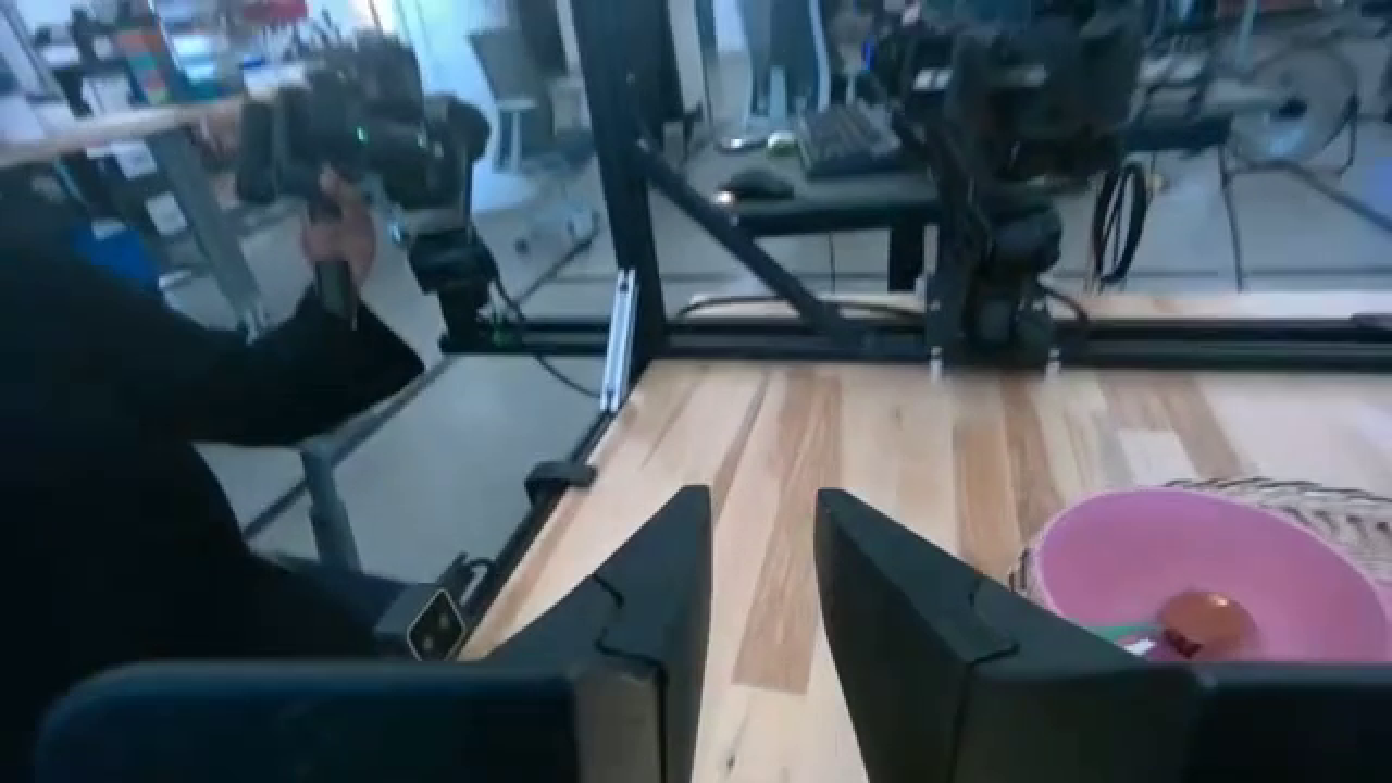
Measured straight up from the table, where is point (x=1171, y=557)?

Around 4.4 centimetres

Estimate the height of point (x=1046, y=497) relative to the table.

Around 0.0 centimetres

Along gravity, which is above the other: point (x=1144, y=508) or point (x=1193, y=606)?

Point (x=1144, y=508)

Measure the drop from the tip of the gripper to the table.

Around 30.1 centimetres

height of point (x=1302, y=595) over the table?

Around 5.8 centimetres

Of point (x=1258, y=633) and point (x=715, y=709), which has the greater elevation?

Point (x=1258, y=633)

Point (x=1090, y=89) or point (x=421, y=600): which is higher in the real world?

Point (x=1090, y=89)

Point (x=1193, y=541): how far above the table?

Around 5.6 centimetres

